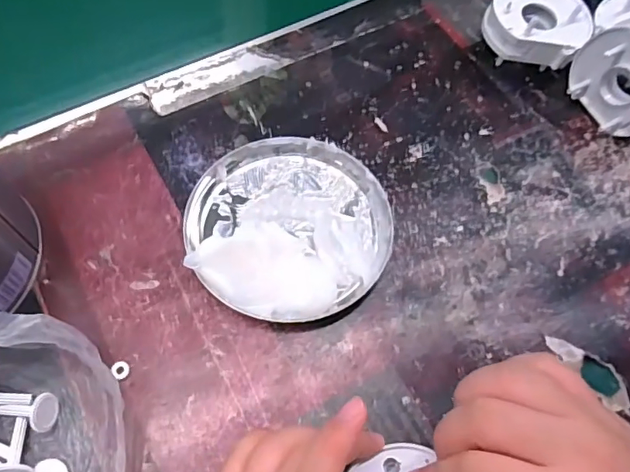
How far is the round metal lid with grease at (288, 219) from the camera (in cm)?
31.6
